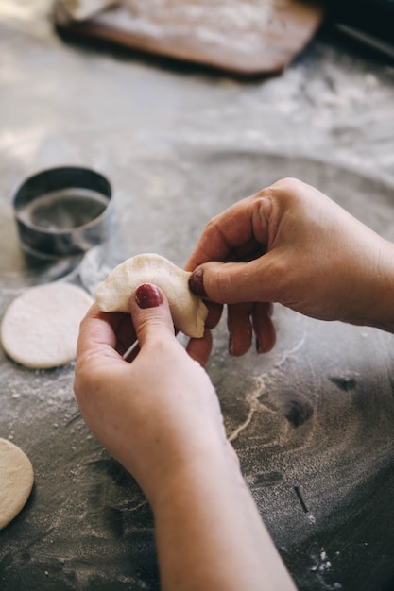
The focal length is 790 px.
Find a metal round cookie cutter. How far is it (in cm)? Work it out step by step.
Location: (63, 211)
Edges: (18, 227), (111, 194)
Apparent size = √((111 - 18)² + (227 - 194)²) = 99 px
Physical size ≈ 8.4 cm
Distance from the camera = focal length · physical size / apparent size = 790 · 8.4 / 99 = 67.0 cm
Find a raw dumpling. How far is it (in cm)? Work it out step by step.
Location: (163, 279)
Edges: (110, 274), (207, 310)
Apparent size = √((207 - 110)² + (310 - 274)²) = 103 px
Physical size ≈ 6.9 cm
Distance from the camera = focal length · physical size / apparent size = 790 · 6.9 / 103 = 52.9 cm
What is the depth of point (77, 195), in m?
0.695
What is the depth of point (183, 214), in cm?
68.4
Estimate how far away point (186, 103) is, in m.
0.808
